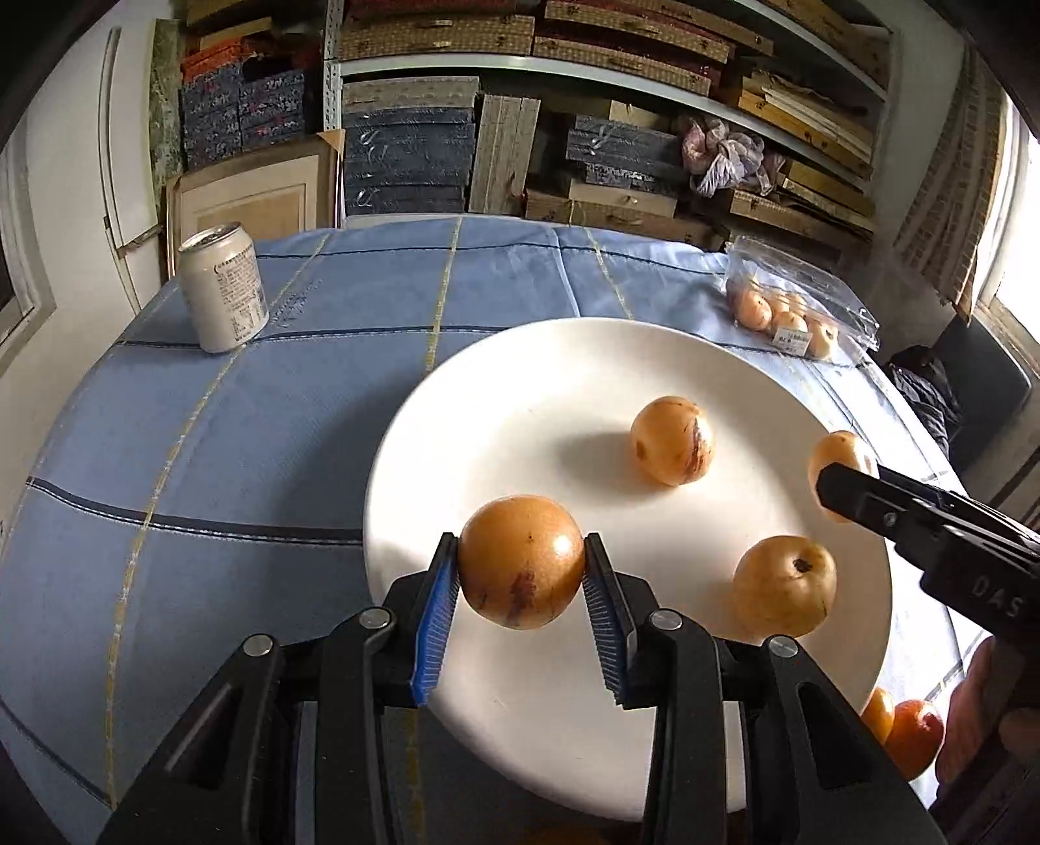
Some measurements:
1. Starting from the centre of the picture, which direction leads toward the blue checked cloth at x=189, y=515, left or right?
left
2. If the robot shifts sideways to the camera's right, does it go toward or away from the blue checked cloth at x=189, y=515?
away from
